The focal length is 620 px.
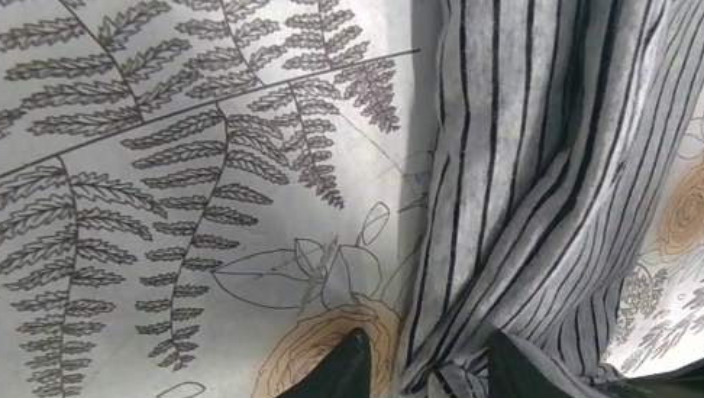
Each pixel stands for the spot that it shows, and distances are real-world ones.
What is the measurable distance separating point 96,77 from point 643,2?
10.0cm

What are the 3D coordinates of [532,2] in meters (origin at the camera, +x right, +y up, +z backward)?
(0.036, 0.039, -0.123)

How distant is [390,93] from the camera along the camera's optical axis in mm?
125

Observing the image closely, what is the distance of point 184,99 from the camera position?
10.6cm

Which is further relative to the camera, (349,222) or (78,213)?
(349,222)

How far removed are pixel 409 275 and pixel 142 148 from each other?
0.069 m

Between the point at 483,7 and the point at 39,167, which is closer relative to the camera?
the point at 39,167

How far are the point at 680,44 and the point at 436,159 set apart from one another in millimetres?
73

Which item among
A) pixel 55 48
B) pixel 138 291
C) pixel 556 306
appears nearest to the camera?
pixel 55 48

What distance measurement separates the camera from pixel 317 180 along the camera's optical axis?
12.5 cm

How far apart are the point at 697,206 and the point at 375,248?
0.457 feet

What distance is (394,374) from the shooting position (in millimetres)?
159

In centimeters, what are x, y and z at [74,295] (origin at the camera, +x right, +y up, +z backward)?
(-4.6, -1.7, -11.0)

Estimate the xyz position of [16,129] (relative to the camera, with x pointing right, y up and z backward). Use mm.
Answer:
(-47, 9, -96)

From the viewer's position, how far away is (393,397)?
159mm

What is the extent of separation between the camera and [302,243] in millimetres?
129

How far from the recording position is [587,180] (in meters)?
0.137

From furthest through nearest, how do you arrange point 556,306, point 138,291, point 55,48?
point 556,306
point 138,291
point 55,48

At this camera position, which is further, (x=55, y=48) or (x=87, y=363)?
(x=87, y=363)

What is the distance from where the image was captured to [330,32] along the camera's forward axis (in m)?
0.114

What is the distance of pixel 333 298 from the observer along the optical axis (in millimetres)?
140

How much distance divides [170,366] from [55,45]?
0.062 metres

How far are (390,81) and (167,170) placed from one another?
45 mm
